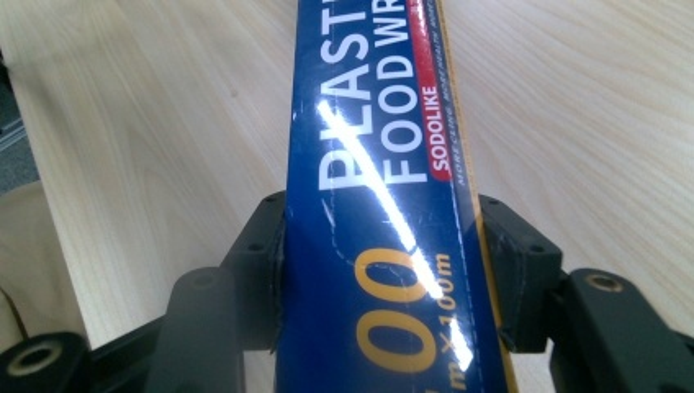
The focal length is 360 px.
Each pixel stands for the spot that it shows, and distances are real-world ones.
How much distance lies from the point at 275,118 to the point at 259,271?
19.3 centimetres

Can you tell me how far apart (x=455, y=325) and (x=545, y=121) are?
0.196 meters

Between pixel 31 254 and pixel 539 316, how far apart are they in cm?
39.8

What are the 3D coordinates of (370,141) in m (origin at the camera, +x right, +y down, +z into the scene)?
(0.005, -0.012, 0.078)

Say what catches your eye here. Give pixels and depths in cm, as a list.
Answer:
- box (377, 164): 7.6 cm

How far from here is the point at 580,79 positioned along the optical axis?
228mm

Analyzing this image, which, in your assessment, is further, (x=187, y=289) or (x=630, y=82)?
(x=630, y=82)

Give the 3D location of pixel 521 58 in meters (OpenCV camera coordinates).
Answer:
(0.119, -0.094, 0.240)

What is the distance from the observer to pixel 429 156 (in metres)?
0.076

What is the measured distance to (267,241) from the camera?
73 millimetres

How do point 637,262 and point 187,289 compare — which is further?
point 637,262

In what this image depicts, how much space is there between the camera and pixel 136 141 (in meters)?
0.256

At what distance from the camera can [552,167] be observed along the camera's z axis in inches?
8.13

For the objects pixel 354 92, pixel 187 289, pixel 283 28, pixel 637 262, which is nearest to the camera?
pixel 187 289

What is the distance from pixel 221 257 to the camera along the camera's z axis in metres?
0.210

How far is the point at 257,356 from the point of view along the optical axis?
0.184 m

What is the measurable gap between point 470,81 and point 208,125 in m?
0.184

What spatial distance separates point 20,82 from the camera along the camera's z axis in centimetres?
30.2
